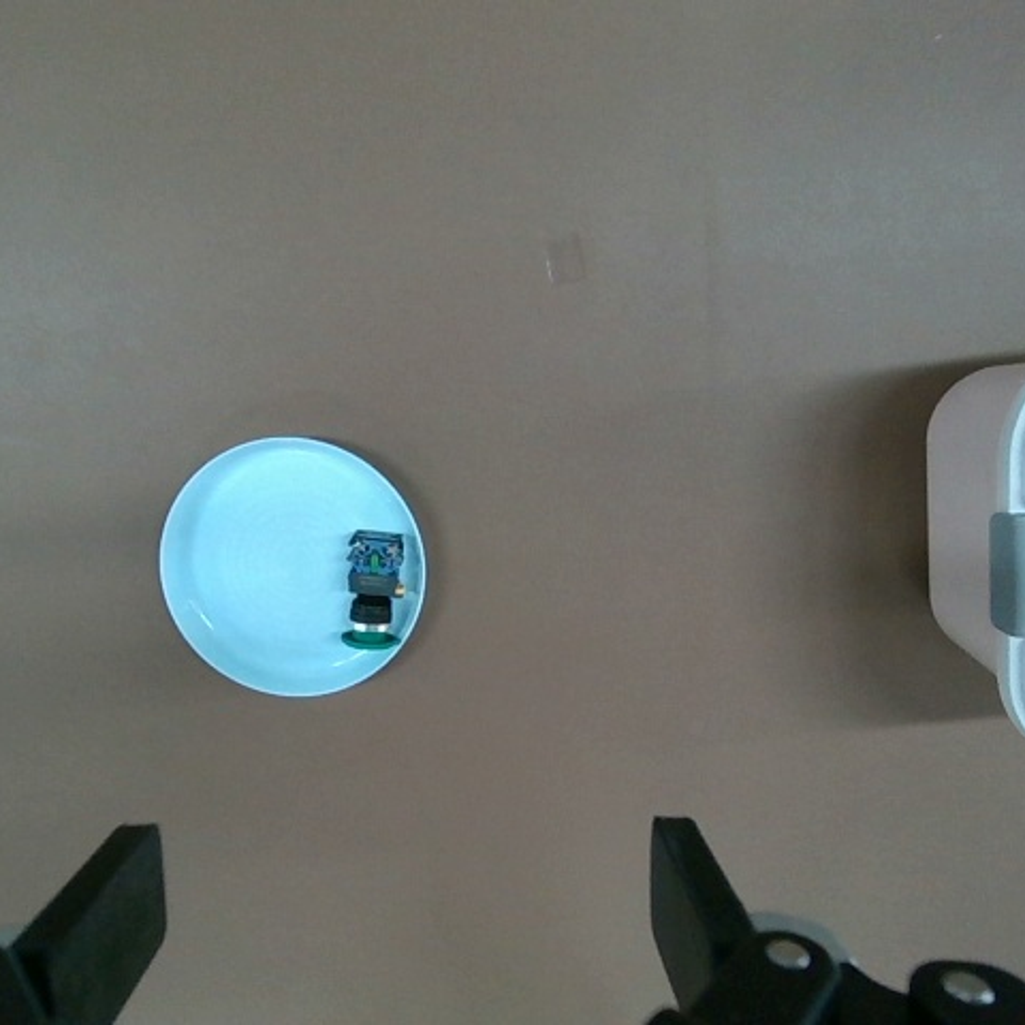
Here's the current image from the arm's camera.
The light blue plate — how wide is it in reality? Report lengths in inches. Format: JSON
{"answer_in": 7.1}
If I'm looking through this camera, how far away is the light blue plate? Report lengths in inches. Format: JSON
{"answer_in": 22.7}
